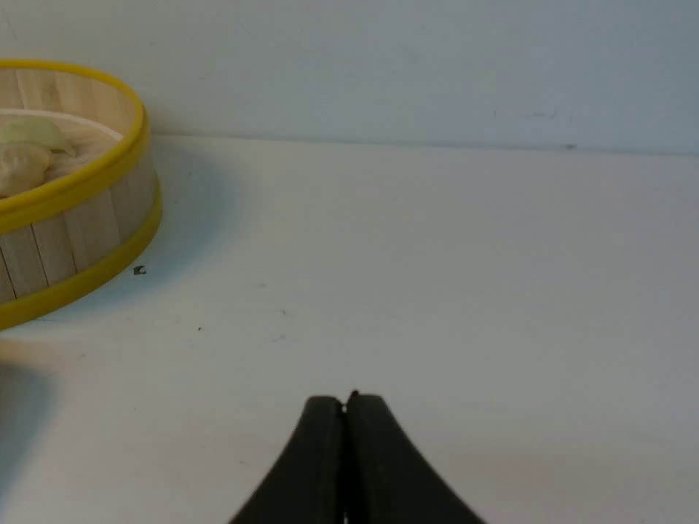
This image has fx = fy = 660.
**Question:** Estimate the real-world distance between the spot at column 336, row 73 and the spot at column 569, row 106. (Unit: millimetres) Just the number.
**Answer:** 192

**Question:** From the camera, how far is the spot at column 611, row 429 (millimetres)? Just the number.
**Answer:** 326

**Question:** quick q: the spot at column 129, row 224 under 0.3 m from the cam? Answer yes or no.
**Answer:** no

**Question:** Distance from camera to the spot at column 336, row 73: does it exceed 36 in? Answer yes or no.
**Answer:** no

